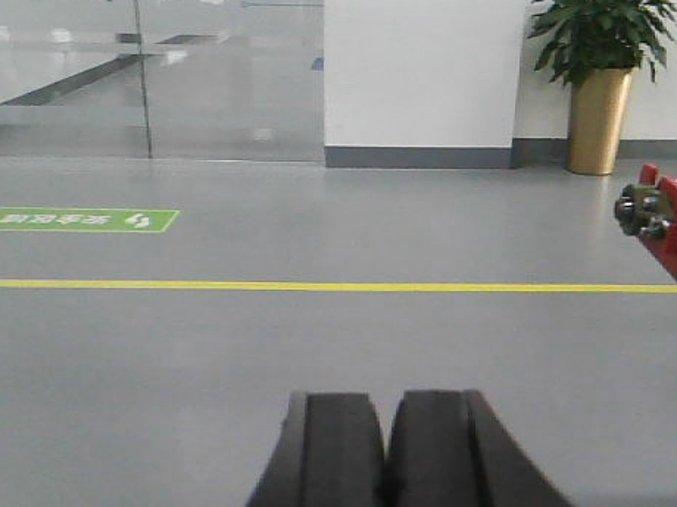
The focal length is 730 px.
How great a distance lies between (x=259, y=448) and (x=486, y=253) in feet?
4.234

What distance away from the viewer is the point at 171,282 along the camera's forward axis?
235.1cm

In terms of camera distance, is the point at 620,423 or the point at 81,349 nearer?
the point at 620,423

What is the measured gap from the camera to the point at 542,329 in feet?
6.683

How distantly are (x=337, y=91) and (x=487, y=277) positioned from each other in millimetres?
1506

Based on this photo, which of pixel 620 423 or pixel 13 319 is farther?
pixel 13 319

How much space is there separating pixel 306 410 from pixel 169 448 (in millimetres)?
1542

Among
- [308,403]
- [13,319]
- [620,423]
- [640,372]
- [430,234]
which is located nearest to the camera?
[308,403]

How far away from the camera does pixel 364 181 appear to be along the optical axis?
338.5 centimetres

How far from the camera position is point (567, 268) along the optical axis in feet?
8.010

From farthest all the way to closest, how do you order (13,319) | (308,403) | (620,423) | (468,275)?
(468,275), (13,319), (620,423), (308,403)

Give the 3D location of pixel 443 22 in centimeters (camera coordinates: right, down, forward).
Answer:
(49.1, -108.2, 338.7)

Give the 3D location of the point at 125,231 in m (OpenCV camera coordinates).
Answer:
(-0.793, -0.083, 2.788)

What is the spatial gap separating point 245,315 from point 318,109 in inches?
66.76

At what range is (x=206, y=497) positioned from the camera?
142.0 centimetres

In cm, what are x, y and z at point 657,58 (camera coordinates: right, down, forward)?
(150.8, -92.9, 338.5)

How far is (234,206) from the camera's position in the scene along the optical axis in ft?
10.014

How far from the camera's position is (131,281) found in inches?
93.24

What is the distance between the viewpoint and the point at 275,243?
266.8 cm

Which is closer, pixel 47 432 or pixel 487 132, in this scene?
pixel 47 432

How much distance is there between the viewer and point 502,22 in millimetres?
3381

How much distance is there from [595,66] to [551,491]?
3554 mm

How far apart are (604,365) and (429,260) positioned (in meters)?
0.790
